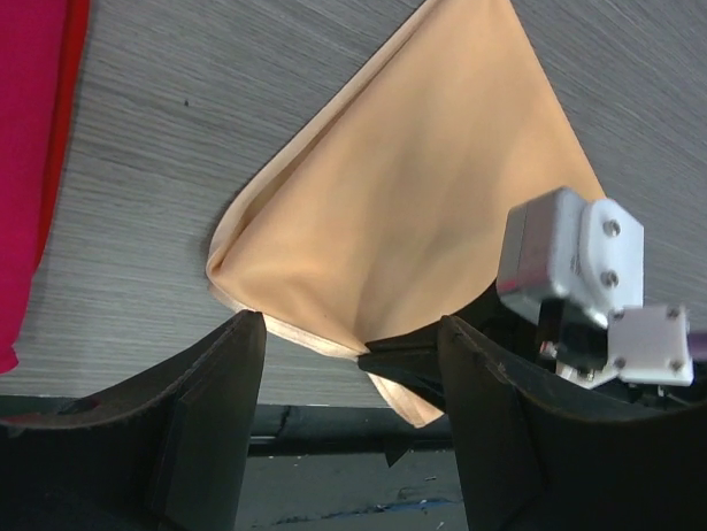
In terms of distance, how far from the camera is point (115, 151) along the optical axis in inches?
8.32

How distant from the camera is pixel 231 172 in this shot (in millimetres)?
238

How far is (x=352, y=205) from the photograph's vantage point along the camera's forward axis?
0.896ft

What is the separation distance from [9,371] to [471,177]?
289 mm

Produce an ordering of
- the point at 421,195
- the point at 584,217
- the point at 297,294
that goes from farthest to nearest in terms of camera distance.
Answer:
1. the point at 421,195
2. the point at 297,294
3. the point at 584,217

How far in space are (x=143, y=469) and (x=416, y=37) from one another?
0.258 metres

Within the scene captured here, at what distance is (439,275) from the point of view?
12.67 inches

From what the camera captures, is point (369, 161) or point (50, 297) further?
point (369, 161)

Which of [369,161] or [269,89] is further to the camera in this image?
[369,161]

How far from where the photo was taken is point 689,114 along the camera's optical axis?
39.1 cm

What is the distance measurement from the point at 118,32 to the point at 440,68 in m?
0.173

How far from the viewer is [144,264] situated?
0.235 m

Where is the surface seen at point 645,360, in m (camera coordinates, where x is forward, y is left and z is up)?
(0.133, -0.088, -0.028)

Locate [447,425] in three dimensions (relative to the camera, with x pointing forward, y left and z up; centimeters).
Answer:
(41.1, -8.6, -14.7)

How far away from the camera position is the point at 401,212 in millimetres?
293

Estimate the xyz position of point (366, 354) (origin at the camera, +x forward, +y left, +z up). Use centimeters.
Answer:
(28.3, -0.8, -5.6)

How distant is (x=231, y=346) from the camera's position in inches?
4.45

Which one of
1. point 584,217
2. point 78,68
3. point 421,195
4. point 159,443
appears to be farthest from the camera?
point 421,195

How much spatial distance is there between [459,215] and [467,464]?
8.85 inches

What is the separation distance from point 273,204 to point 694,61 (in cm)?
37.7

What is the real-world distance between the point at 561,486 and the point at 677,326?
95mm

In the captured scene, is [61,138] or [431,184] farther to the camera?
[431,184]

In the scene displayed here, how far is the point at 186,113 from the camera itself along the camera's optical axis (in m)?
0.219
